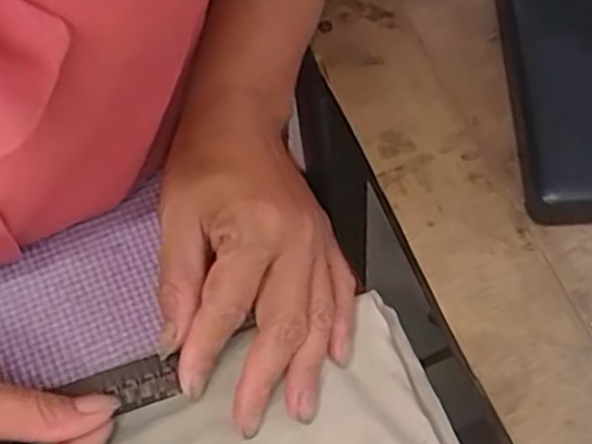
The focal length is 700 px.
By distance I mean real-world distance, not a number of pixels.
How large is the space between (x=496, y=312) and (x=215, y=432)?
0.133 m

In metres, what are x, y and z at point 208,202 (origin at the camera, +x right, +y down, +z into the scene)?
(-0.034, -0.007, 0.308)

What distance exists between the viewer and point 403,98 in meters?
0.353

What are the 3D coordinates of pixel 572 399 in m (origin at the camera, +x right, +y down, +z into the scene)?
(0.115, 0.074, 0.274)

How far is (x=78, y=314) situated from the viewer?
0.344 meters

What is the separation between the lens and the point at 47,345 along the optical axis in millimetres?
339

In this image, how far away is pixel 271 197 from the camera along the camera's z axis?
0.303m

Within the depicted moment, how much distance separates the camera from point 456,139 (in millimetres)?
339

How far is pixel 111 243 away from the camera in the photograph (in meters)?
0.358

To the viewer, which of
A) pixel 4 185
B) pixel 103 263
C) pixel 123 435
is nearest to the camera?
pixel 4 185

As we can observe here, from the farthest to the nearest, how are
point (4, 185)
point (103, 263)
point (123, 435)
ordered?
point (103, 263) → point (123, 435) → point (4, 185)

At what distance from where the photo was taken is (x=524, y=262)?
306mm

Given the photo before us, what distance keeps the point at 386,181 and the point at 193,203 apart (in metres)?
0.088

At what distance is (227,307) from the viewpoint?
29.7 cm

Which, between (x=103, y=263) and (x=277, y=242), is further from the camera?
(x=103, y=263)

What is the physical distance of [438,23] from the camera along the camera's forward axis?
37.4 cm

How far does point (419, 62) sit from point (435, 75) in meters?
0.011

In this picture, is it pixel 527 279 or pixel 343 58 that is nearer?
pixel 527 279

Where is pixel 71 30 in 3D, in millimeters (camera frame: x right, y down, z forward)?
(-64, -55, 232)

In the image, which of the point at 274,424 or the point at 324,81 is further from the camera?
the point at 324,81

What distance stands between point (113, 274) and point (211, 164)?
0.080 metres

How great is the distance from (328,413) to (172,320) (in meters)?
0.078

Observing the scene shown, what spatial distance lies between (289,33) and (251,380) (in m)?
0.165
